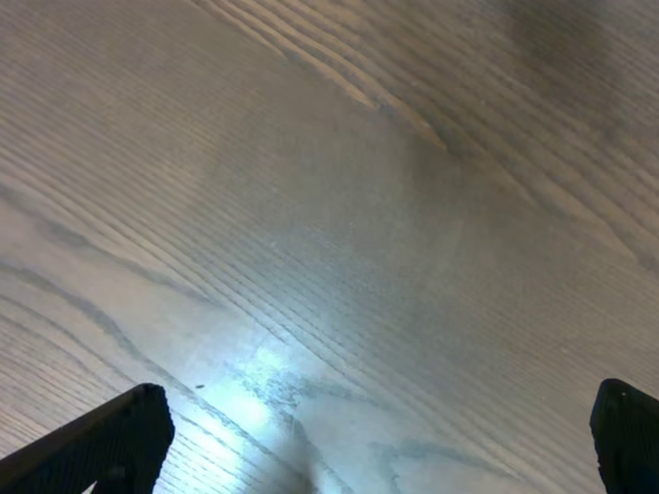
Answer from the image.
From where the picture was taken, pixel column 567, row 209 is about 12.2 inches away.
The distance from the camera to pixel column 320, row 137 is 12.8 inches.
In the real scene, pixel column 431, row 272 and pixel column 313, row 104 are separated by 5.9 inches, point to point.
